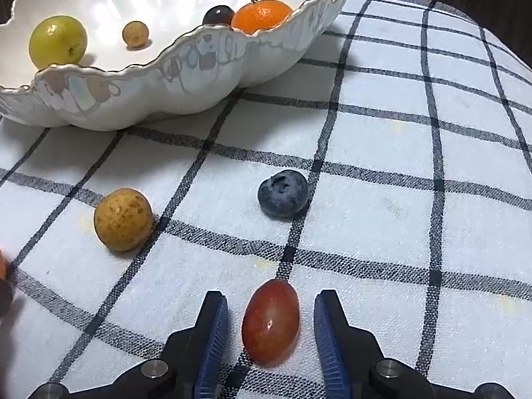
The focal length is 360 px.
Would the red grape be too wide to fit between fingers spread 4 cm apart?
No
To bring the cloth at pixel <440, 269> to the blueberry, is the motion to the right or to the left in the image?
Left
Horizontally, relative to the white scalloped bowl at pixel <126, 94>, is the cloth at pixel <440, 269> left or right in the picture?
Right
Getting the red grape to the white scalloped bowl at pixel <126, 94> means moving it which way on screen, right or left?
Left
